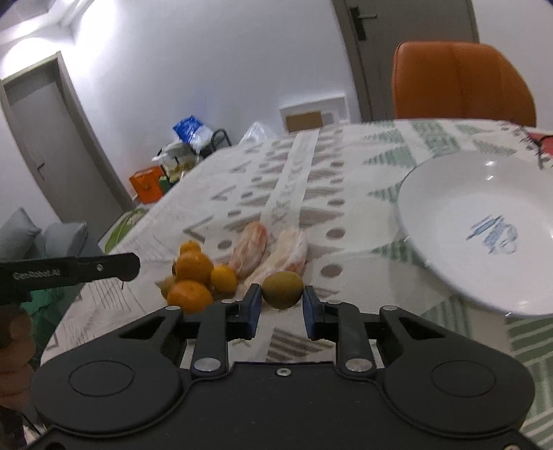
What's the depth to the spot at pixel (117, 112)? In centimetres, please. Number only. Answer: 193.3
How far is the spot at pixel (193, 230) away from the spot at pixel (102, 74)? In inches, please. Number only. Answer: 100.8
